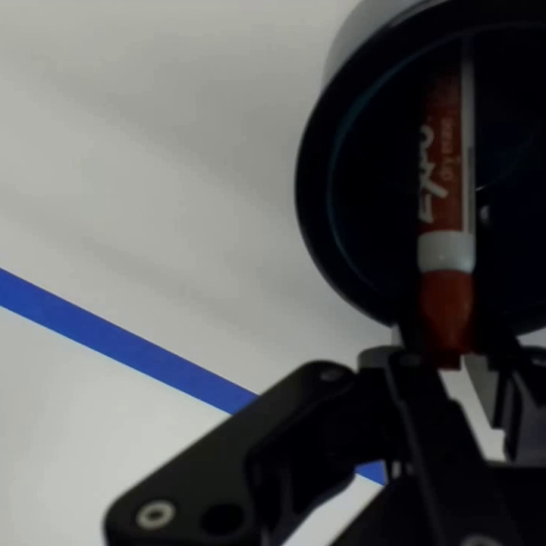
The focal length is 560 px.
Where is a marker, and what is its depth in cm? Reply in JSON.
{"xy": [445, 211], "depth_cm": 14.3}
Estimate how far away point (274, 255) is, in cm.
26.1
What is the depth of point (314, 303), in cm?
27.7
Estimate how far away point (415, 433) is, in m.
0.09
